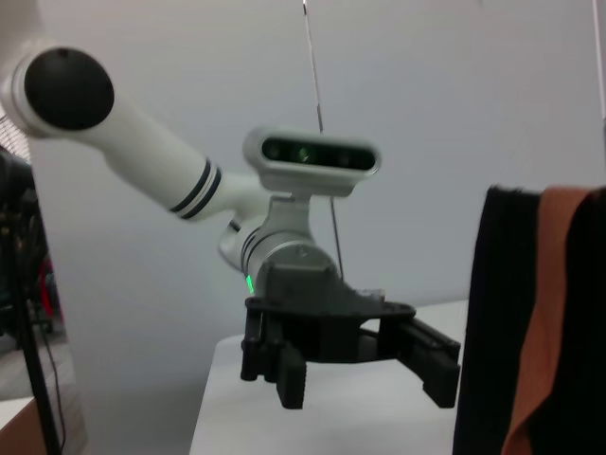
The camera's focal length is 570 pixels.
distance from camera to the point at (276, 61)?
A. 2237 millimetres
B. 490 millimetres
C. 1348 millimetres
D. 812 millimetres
D
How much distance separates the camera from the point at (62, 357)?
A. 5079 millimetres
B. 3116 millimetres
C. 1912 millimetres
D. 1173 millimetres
C
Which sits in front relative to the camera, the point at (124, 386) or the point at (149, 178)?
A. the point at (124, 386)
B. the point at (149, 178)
B
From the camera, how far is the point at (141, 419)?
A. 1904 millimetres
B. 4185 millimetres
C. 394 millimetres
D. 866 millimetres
D
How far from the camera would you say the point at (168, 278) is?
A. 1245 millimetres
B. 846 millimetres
B
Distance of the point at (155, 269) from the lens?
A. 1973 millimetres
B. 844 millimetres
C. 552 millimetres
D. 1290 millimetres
B
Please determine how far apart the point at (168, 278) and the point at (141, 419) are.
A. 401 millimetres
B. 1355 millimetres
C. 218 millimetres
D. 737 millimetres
C
